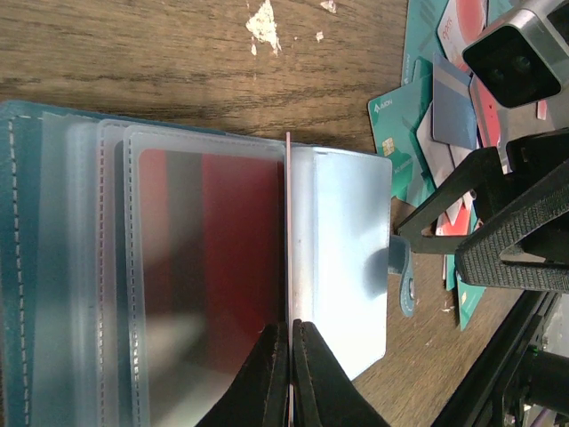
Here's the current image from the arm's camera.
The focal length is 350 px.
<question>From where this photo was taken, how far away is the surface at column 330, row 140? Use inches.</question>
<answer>6 inches.</answer>
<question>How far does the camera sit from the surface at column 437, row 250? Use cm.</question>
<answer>The camera is 20 centimetres from the surface at column 437, row 250.</answer>
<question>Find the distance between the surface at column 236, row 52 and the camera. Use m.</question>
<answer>The surface at column 236, row 52 sits about 0.12 metres away.</answer>
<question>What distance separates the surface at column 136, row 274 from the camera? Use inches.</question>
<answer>3 inches or so.</answer>
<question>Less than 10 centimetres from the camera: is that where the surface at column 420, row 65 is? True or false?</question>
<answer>false</answer>
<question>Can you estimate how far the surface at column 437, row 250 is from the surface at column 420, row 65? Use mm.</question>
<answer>roughly 112 millimetres</answer>
